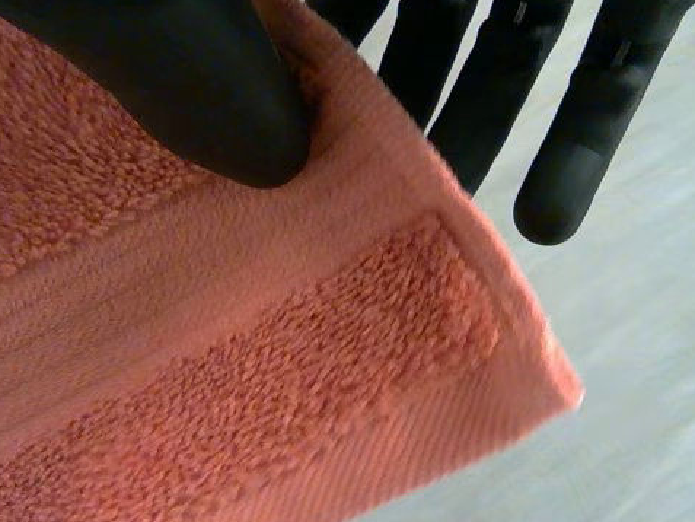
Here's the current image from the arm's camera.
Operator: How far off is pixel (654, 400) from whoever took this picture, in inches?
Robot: It's 30.9 in away.
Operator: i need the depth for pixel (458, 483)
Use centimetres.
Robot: Roughly 73.4 cm from the viewpoint.
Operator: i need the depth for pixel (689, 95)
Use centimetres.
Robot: It's about 68.7 cm away.
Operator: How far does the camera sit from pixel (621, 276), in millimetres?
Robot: Looks like 722 mm.
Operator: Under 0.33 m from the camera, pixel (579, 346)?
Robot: No
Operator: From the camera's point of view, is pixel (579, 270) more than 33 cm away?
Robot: Yes
